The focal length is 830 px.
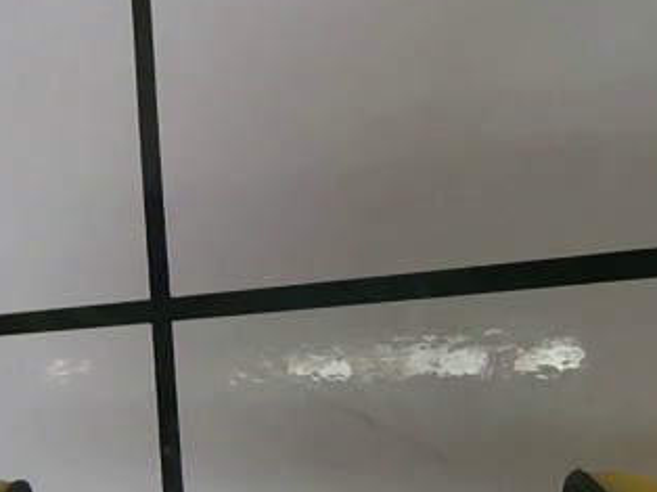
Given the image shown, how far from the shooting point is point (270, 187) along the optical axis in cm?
13.3

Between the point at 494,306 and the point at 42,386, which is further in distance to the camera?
the point at 42,386

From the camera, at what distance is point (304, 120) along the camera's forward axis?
0.13 meters

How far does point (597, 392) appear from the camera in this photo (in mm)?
116

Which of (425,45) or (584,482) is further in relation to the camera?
(425,45)

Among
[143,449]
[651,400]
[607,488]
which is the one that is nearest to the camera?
[607,488]

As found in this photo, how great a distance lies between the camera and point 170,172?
140 mm

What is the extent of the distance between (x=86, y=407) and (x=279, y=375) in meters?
0.04

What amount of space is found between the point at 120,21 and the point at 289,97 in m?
0.04

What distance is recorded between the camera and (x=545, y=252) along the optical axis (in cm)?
11.9

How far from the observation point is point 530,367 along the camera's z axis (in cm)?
11.9

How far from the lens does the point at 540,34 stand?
121 millimetres

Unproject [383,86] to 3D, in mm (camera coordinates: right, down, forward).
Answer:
(8, -25, 128)

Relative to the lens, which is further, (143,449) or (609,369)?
(143,449)

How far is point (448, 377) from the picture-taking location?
0.12 meters

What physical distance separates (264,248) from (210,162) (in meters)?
0.02

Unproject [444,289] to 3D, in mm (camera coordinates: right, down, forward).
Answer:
(17, 6, 123)

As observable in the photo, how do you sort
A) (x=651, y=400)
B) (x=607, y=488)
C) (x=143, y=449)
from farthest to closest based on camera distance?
(x=143, y=449)
(x=651, y=400)
(x=607, y=488)

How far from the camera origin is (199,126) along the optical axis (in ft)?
0.45

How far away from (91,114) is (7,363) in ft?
0.16

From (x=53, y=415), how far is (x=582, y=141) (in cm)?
9.9

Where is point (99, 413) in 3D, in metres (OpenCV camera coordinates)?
(-0.040, 0.029, 0.142)
